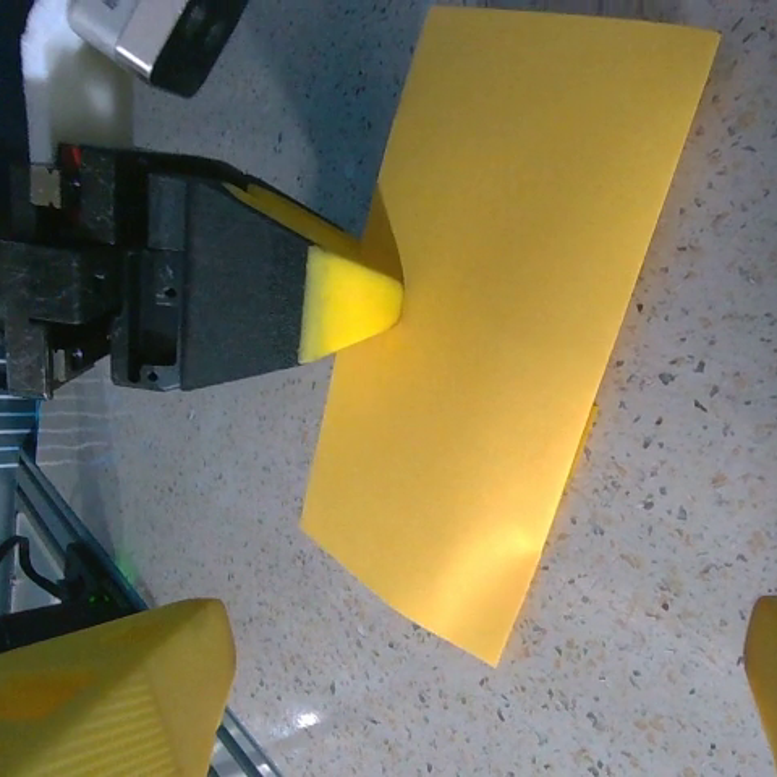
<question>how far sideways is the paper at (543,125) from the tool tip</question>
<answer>right 0.7 in</answer>
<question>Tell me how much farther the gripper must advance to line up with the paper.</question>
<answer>roughly 5.5 in</answer>
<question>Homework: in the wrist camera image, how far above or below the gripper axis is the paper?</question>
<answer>up 2.4 in</answer>
